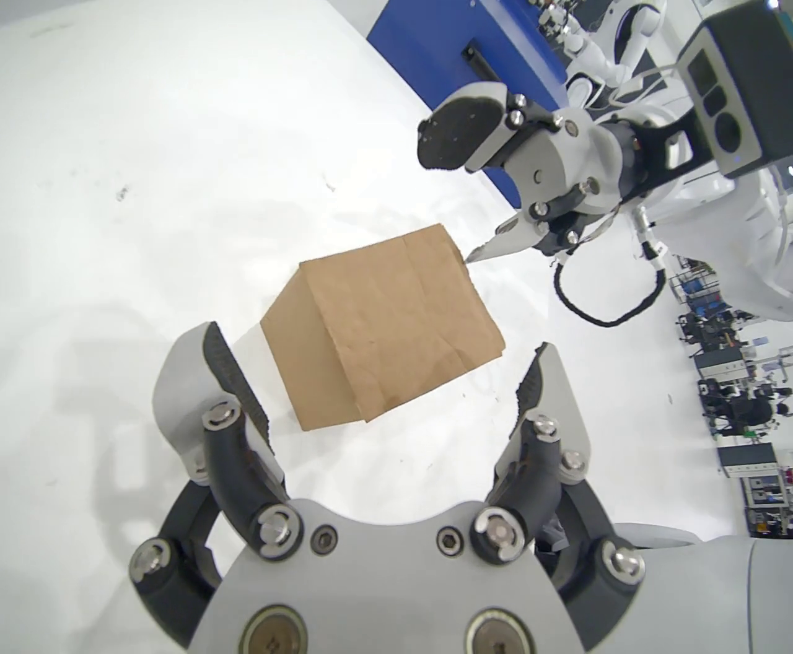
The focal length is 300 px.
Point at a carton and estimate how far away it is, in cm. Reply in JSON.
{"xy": [397, 310], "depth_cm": 14.6}
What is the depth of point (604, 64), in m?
1.440
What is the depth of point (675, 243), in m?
0.270
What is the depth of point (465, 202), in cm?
42.6
